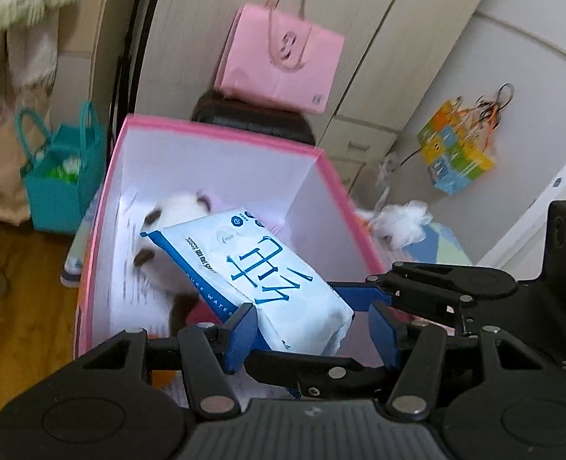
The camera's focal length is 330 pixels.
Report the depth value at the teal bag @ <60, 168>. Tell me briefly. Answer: The teal bag @ <60, 168> sits about 777 millimetres away.
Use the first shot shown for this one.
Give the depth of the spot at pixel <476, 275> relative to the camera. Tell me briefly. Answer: Approximately 173 millimetres.
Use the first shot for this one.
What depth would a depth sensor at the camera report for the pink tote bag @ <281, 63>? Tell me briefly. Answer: The camera is 817 millimetres from the pink tote bag @ <281, 63>.
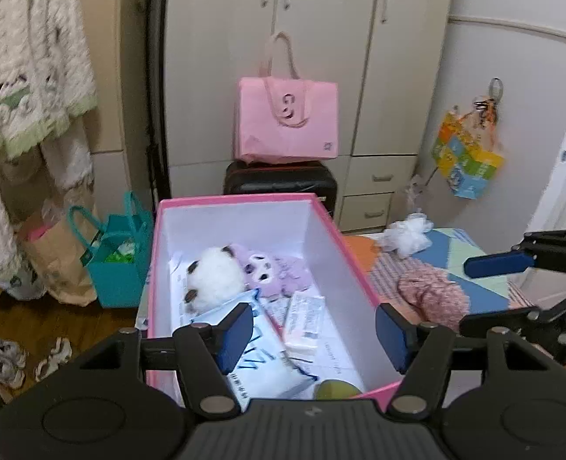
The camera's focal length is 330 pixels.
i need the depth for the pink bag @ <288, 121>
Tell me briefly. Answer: I'd say 975 millimetres.
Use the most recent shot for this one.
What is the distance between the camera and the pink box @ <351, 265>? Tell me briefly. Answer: 335 millimetres, roughly.
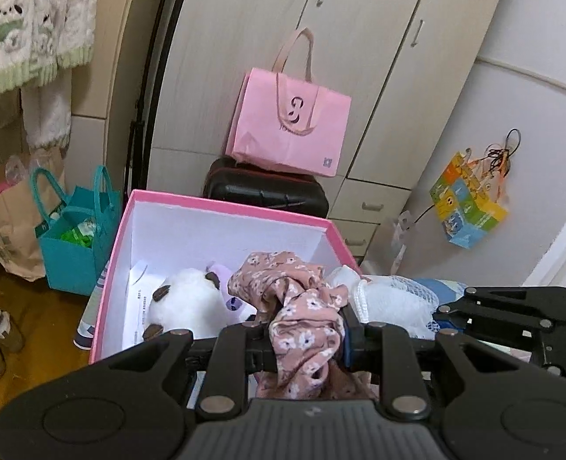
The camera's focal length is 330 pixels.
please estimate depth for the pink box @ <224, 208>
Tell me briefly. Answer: Close to 305 millimetres.
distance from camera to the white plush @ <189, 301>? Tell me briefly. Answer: 242 millimetres.
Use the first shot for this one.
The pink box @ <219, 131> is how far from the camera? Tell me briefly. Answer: Maybe 293 millimetres.
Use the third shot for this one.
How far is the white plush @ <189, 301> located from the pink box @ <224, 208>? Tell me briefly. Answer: 99 millimetres
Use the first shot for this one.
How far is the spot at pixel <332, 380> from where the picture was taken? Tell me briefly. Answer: 114 millimetres.
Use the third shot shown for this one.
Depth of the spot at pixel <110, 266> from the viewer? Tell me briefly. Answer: I'd estimate 195 millimetres.
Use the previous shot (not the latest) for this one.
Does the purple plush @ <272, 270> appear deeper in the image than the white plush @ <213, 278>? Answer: Yes.
